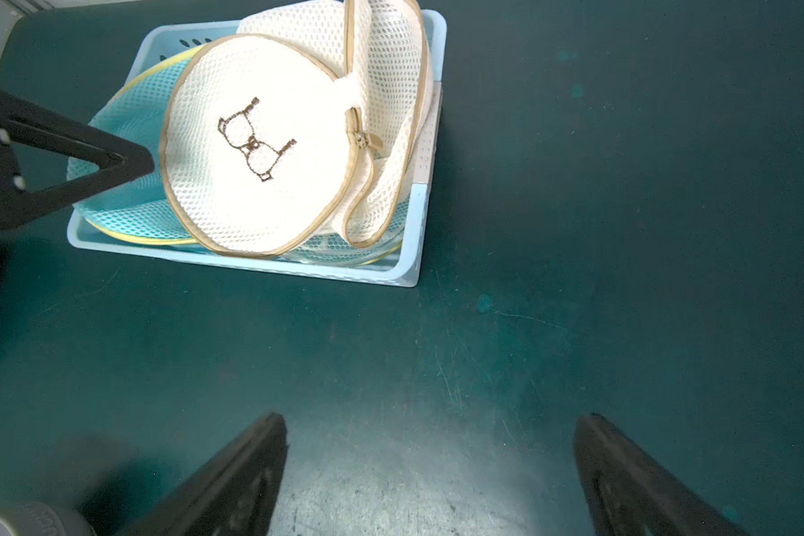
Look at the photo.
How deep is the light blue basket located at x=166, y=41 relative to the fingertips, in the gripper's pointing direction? Close to 28.4 cm.
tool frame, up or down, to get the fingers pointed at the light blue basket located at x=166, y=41 You'd move up.
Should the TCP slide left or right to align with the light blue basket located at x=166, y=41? That's left.
